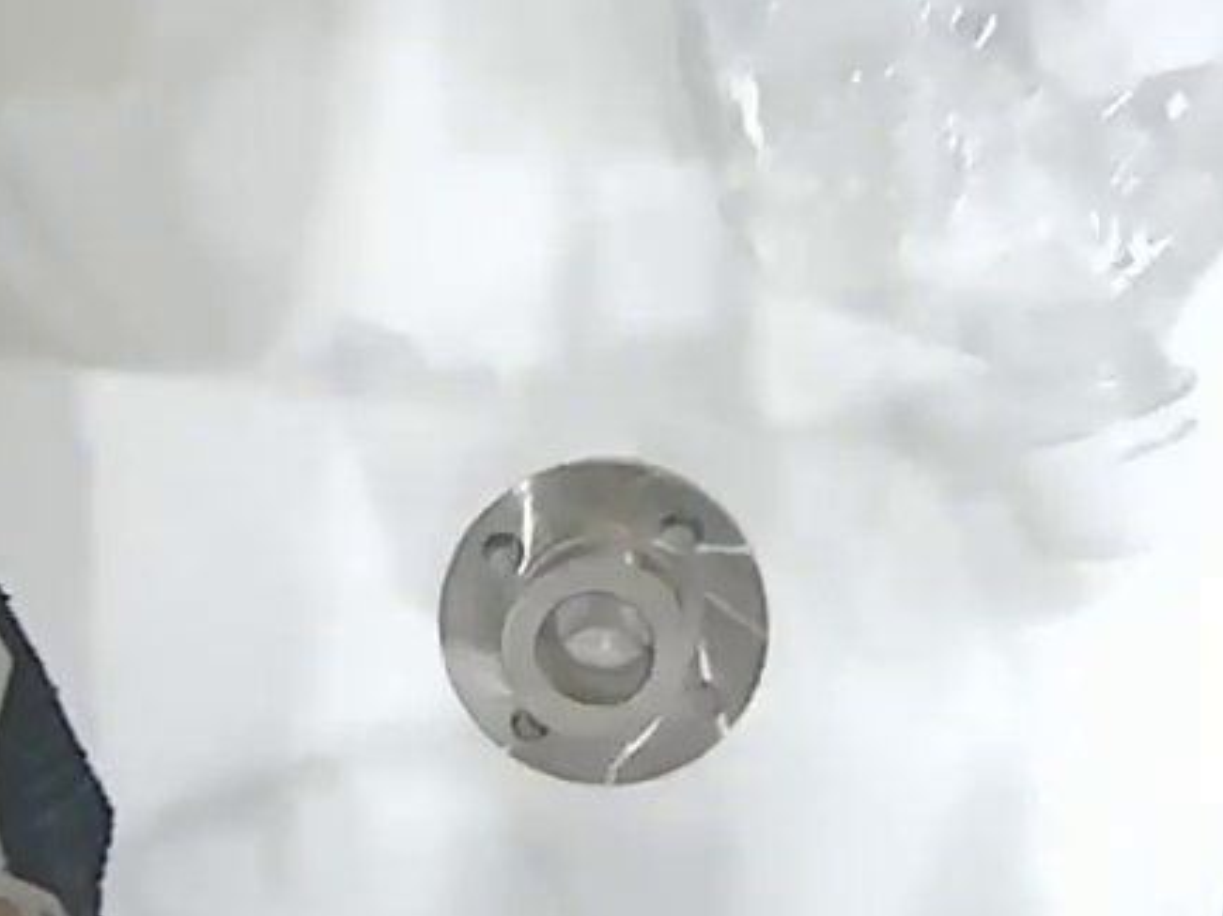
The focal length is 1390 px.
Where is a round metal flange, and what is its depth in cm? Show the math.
Position in the image: (607, 618)
Edge pixels: (438, 624), (767, 624)
Span in pixels = 767 - 438 = 329 px
True span: about 5.7 cm
Depth = focal length * true span / span in pixels = 1390 * 5.7 / 329 = 24.1 cm
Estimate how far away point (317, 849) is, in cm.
25.0
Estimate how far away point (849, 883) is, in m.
0.251
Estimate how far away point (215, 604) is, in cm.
24.5
